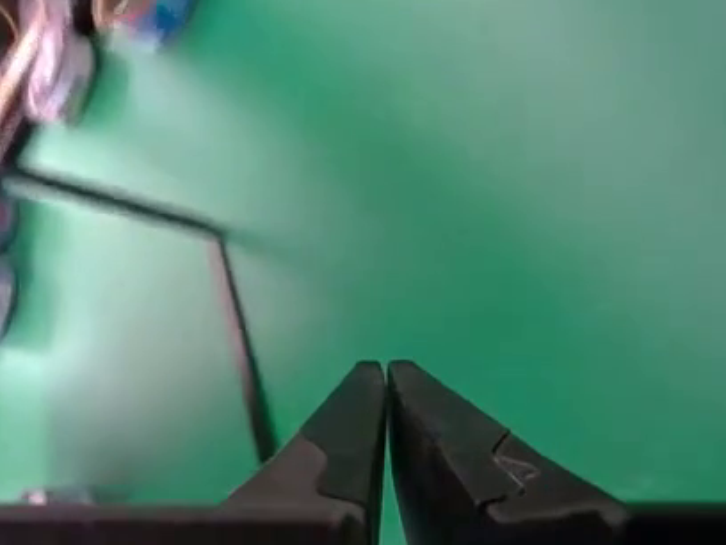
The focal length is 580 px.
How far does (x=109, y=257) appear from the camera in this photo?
422 millimetres

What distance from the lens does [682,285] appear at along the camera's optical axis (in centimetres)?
17.3

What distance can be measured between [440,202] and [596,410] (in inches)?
3.87

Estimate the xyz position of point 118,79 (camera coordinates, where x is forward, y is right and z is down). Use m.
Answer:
(0.474, -0.206, -0.162)

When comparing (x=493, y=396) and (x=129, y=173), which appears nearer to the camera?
(x=493, y=396)

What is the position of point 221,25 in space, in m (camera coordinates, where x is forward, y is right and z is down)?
(0.377, -0.094, -0.162)

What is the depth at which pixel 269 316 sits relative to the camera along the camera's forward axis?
29.0 cm

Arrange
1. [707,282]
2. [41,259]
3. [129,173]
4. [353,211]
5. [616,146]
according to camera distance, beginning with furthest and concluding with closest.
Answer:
1. [41,259]
2. [129,173]
3. [353,211]
4. [616,146]
5. [707,282]

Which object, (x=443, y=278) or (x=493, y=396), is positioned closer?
(x=493, y=396)

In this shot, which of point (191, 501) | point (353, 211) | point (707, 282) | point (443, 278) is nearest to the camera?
point (707, 282)

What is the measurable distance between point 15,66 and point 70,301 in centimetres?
36.1

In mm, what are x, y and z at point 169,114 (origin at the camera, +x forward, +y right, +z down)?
(400, -136, -111)

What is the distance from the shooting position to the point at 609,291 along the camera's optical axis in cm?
18.6

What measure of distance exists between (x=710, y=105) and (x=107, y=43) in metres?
0.49

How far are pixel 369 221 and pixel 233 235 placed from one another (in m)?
0.10

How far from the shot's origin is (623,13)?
201 mm

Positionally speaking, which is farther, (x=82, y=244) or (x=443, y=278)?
(x=82, y=244)

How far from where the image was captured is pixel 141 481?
1.102 feet

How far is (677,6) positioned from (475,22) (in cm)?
7.7

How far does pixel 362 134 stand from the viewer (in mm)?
272

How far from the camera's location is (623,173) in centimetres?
19.0

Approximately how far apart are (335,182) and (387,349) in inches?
3.46

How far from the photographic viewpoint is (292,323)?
278 millimetres
